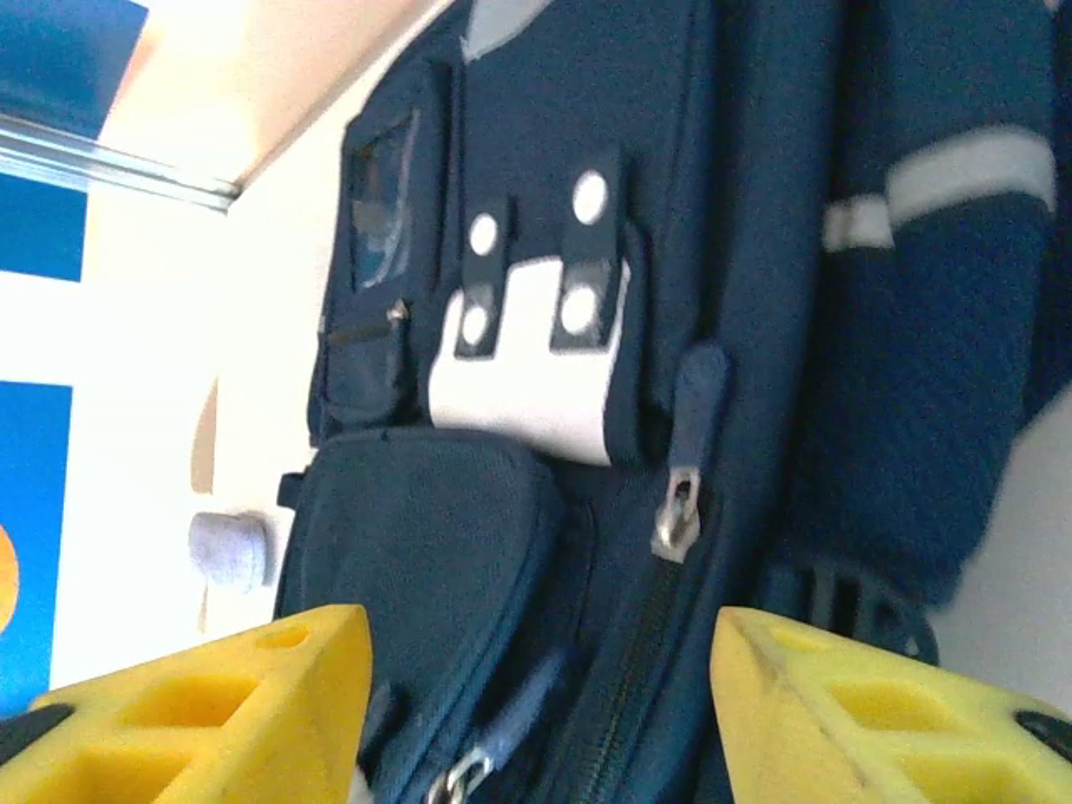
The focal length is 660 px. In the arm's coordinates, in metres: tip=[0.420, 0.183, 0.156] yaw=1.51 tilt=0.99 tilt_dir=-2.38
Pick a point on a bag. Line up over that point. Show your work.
Bag: pixel (575, 277)
Going straight down, the gripper lands at: (795, 590)
Error right in the picture ≈ -0.062 m
Error up in the picture ≈ 0.085 m
Picture right, in the arm's axes = (cos(yaw), sin(yaw)) = (cos(1.51), sin(1.51)) = (0.061, 0.998)
Picture up, in the arm's axes = (-sin(yaw), cos(yaw)) = (-0.998, 0.061)
Move = error right * picture right + error up * picture up = -0.062 * (0.061, 0.998) + 0.085 * (-0.998, 0.061) = (-0.089, -0.057) m
Target = tip + move = (0.420, 0.183) + (-0.089, -0.057) = (0.331, 0.126) m
Distance to move = sqrt((-0.089)^2 + (-0.057)^2) = 0.106 m
Lined up to begin with (within 0.02 m)? 0.106 >= 0.02, so no
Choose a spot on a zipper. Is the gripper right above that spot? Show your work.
Zipper: pixel (396, 317)
Going straight down, the gripper lands at: (795, 590)
Error right in the picture ≈ -0.174 m
Error up in the picture ≈ 0.096 m
Picture right, in the arm's axes = (cos(yaw), sin(yaw)) = (cos(1.51), sin(1.51)) = (0.061, 0.998)
Picture up, in the arm's axes = (-sin(yaw), cos(yaw)) = (-0.998, 0.061)
Move = error right * picture right + error up * picture up = -0.174 * (0.061, 0.998) + 0.096 * (-0.998, 0.061) = (-0.106, -0.168) m
Target = tip + move = (0.420, 0.183) + (-0.106, -0.168) = (0.314, 0.015) m
Distance to move = sqrt((-0.106)^2 + (-0.168)^2) = 0.199 m
Lined up (within 0.02 m)? 0.199 >= 0.02, so no
